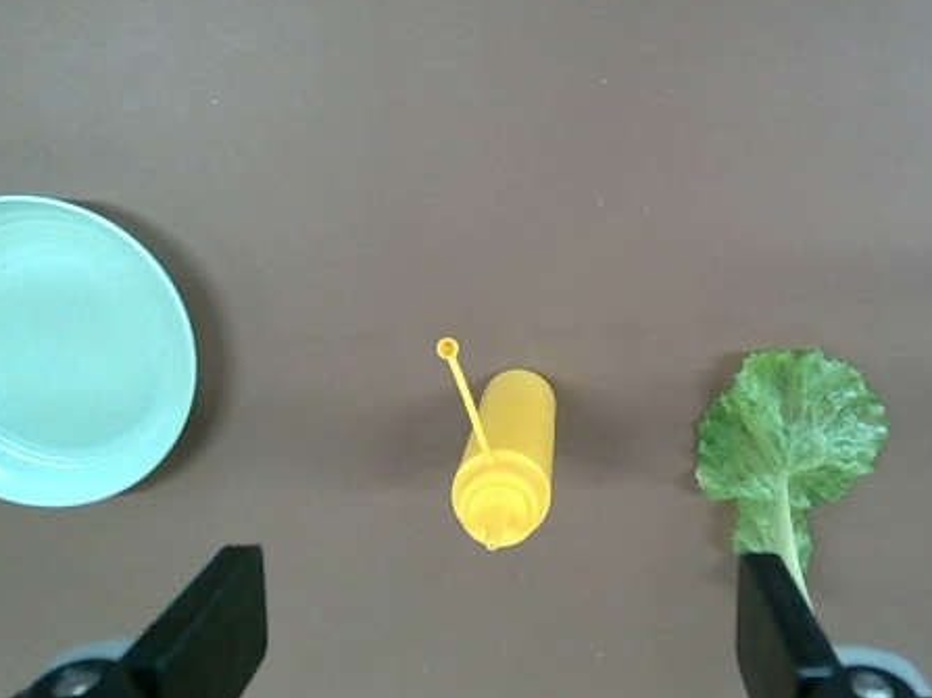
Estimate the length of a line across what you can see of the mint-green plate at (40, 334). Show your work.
Actual size ≈ 19.8 cm
Opposite edges: (42, 198), (42, 505)
Size in pixels = 505 - 198 = 307 px
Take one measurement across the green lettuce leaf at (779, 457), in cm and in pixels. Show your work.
Actual size ≈ 13.3 cm
Opposite edges: (734, 542), (832, 359)
Size in pixels = √((832 - 734)² + (542 - 359)²) = 208 px
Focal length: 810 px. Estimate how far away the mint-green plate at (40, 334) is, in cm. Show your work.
Distance from the camera = focal length × actual size / size in pixels = 810 × 19.8 / 307 = 52.2 cm
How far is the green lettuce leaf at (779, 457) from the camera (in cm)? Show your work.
Distance from the camera = focal length × actual size / size in pixels = 810 × 13.3 / 208 = 51.8 cm
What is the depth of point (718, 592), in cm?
54.3
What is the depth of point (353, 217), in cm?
50.3
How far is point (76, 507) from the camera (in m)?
0.54
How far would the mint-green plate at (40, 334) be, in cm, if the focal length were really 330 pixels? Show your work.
Distance from the camera = focal length × actual size / size in pixels = 330 × 19.8 / 307 = 21.3 cm
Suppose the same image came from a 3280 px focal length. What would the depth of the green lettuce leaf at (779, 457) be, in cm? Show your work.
Distance from the camera = focal length × actual size / size in pixels = 3280 × 13.3 / 208 = 209.7 cm
